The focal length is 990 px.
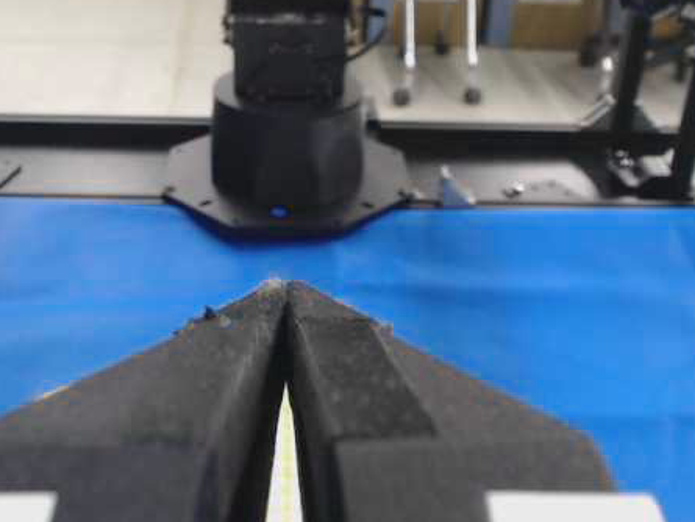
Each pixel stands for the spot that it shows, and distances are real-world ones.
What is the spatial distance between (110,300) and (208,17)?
3.347 metres

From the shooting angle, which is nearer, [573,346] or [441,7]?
[573,346]

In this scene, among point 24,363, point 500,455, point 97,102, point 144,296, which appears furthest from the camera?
point 97,102

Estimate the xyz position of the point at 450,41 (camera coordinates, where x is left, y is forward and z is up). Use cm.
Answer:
(-36.7, 359.1, 78.3)

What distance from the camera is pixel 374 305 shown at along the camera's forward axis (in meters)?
0.696

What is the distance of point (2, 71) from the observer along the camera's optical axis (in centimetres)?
327.4

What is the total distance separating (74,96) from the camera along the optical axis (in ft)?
10.225

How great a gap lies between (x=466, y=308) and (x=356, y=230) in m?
0.126

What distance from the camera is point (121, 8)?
12.800 feet

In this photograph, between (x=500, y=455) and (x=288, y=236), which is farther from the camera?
(x=288, y=236)

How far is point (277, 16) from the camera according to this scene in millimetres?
732

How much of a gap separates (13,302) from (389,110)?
8.248ft

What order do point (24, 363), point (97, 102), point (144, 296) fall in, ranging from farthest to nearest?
point (97, 102)
point (144, 296)
point (24, 363)

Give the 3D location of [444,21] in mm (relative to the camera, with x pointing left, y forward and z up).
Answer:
(-340, 3541, 844)

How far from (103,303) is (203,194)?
16.1cm

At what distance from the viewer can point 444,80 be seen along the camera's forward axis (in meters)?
3.368

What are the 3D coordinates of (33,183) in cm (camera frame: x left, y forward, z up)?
(26.8, 83.3, 6.6)

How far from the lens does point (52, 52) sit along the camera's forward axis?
11.320ft

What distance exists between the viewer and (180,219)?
785mm

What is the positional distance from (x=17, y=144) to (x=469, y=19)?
280.6 centimetres

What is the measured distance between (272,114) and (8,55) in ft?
9.622

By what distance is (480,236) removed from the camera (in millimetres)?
781

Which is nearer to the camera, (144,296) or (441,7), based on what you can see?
(144,296)
